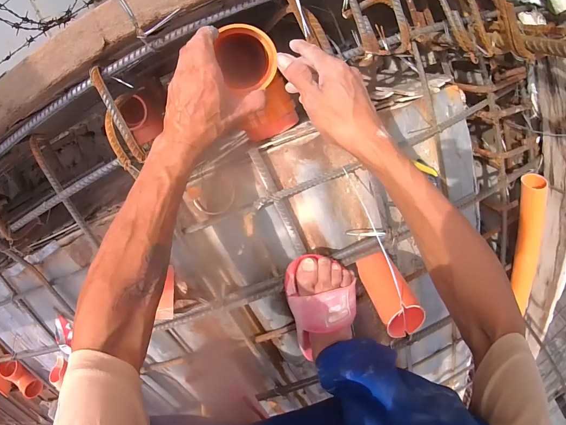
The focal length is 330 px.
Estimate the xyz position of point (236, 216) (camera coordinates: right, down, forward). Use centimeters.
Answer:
(-6.6, 0.5, 47.2)

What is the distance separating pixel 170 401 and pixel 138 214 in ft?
1.768

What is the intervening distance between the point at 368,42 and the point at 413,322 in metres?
0.425

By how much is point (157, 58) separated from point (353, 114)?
1.326ft

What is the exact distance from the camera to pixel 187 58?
312 millimetres

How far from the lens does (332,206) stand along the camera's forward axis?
0.481 metres

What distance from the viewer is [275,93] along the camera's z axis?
0.453 m

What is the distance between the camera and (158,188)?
1.000 ft

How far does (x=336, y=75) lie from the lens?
0.288 metres

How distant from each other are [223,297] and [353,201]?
0.243 meters

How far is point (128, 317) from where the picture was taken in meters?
0.253

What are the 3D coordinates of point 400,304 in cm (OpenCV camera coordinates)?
(19.5, 14.5, 50.3)

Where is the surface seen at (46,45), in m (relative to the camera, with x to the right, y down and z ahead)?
(-0.250, -0.191, 0.263)

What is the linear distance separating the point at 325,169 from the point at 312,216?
0.074m

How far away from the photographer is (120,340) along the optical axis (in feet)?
0.791

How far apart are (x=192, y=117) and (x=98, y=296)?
0.199m

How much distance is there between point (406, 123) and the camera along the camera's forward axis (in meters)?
0.450

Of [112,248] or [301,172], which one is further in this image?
[301,172]

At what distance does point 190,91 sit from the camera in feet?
1.025
